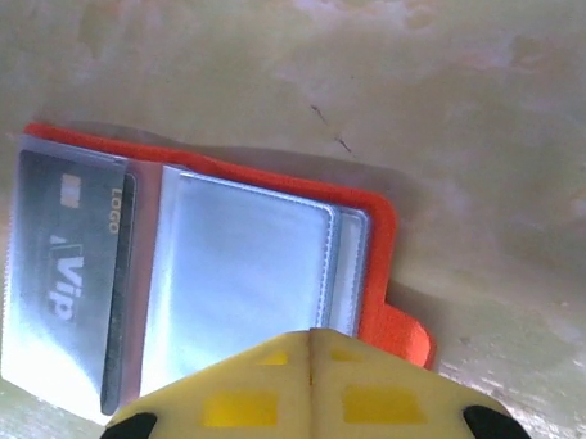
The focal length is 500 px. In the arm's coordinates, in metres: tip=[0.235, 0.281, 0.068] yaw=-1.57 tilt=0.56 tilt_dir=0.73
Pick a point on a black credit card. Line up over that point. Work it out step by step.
Black credit card: pixel (70, 254)
Where the gripper would land: (378, 286)
Offset right in the image ≈ -0.107 m
Offset up in the image ≈ 0.004 m
Image right, in the arm's axes = (cos(yaw), sin(yaw)) = (cos(-1.57), sin(-1.57)) = (0.001, -1.000)
Image up, in the arm's axes = (-sin(yaw), cos(yaw)) = (1.000, 0.001)
Move = offset right × image right + offset up × image up = -0.107 × (0.001, -1.000) + 0.004 × (1.000, 0.001) = (0.004, 0.107) m
New position = tip + move = (0.235, 0.281) + (0.004, 0.107) = (0.239, 0.388) m
Length of the move = √(0.004² + 0.107²) = 0.107 m
Lined up before the move (within 0.02 m)? 0.107 ≥ 0.02, so no
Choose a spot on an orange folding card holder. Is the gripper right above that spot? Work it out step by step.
Orange folding card holder: pixel (390, 329)
Where the gripper would land: (378, 286)
Offset right in the image ≈ 0.002 m
Offset up in the image ≈ -0.013 m
Image right, in the arm's axes = (cos(yaw), sin(yaw)) = (cos(-1.57), sin(-1.57)) = (0.001, -1.000)
Image up, in the arm's axes = (-sin(yaw), cos(yaw)) = (1.000, 0.001)
Move = offset right × image right + offset up × image up = 0.002 × (0.001, -1.000) + (-0.013) × (1.000, 0.001) = (-0.013, -0.002) m
New position = tip + move = (0.235, 0.281) + (-0.013, -0.002) = (0.222, 0.279) m
Length of the move = √((-0.013)² + (-0.002)²) = 0.013 m
Lined up (within 0.02 m)? 0.013 < 0.02, so yes
